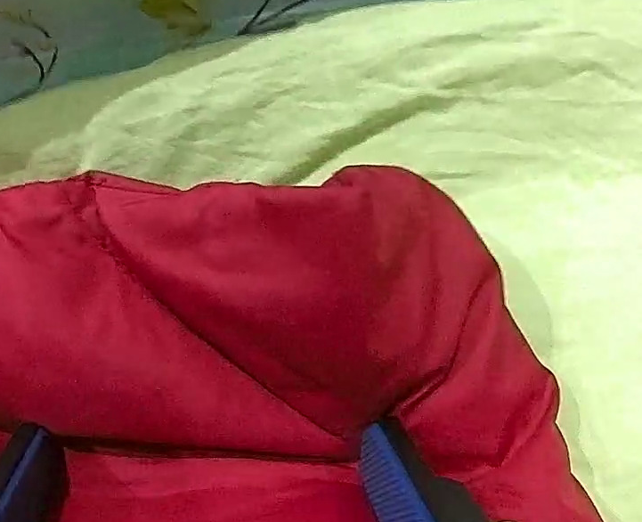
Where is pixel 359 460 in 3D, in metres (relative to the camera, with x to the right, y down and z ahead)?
(0.010, 0.043, 0.115)

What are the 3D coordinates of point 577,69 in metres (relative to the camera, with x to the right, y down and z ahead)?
(0.090, -0.064, 0.164)

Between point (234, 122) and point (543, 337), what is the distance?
11.1 cm

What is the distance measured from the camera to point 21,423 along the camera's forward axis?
4.04 inches

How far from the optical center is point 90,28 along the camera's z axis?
156 mm

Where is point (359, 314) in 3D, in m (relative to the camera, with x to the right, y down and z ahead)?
(0.008, 0.010, 0.108)

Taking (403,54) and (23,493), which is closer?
(23,493)

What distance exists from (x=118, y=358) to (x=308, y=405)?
0.040 metres

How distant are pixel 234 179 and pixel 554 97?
109 mm

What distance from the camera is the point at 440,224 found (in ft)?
0.395

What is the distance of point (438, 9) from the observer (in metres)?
0.167

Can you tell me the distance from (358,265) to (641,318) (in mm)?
96

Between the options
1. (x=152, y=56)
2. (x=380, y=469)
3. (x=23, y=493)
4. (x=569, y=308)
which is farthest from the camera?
(x=152, y=56)

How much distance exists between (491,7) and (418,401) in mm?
133

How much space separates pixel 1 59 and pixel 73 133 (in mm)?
38

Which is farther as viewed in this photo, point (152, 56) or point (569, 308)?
point (152, 56)

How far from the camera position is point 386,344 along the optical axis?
0.359 ft

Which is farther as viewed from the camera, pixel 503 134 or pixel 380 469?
pixel 503 134

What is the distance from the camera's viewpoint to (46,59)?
0.160 meters

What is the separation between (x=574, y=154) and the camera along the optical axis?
16.4 centimetres

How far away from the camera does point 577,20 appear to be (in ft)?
0.546

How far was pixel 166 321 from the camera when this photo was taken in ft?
0.355

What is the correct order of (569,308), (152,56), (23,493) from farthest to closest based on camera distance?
(152,56) → (569,308) → (23,493)
